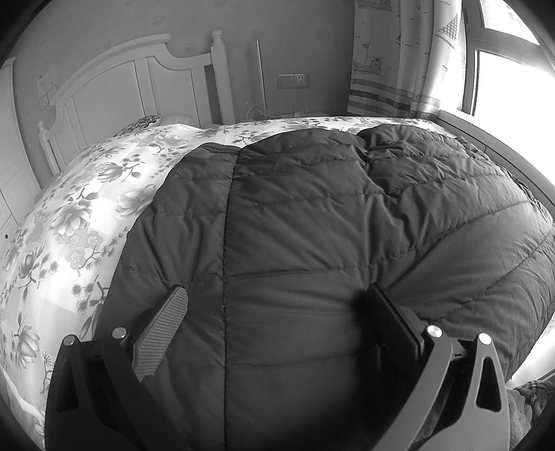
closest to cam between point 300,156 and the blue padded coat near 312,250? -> The blue padded coat near 312,250
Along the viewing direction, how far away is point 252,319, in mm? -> 103 millimetres
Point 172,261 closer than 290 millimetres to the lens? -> Yes
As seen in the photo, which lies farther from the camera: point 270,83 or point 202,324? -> Point 270,83
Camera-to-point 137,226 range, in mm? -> 141 millimetres
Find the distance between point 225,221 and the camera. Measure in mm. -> 144 millimetres
